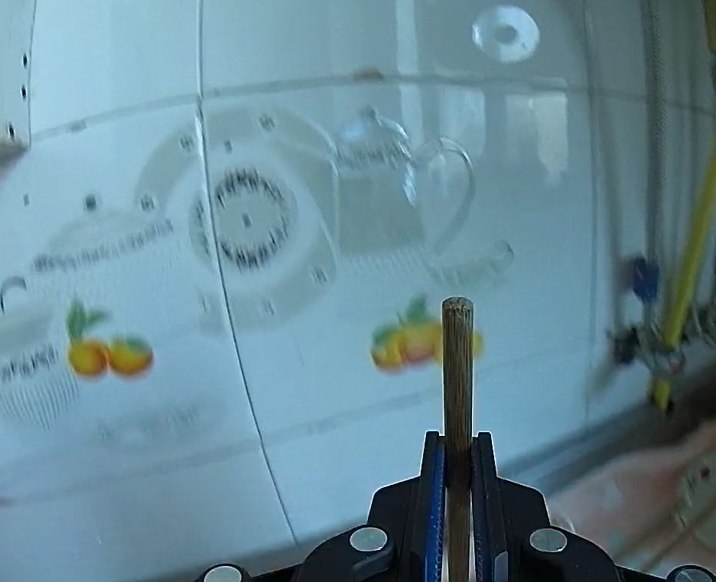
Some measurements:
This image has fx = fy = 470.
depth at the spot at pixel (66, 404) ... 29 centimetres
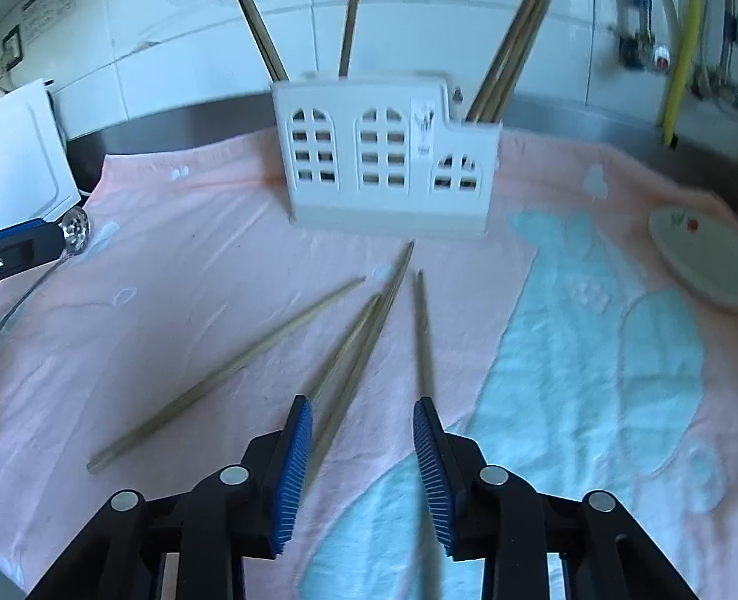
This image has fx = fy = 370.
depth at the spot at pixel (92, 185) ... 51 centimetres
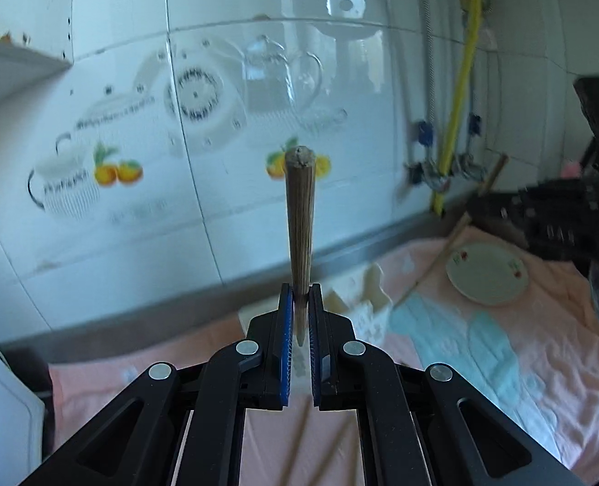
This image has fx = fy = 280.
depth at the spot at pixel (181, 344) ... 39 centimetres
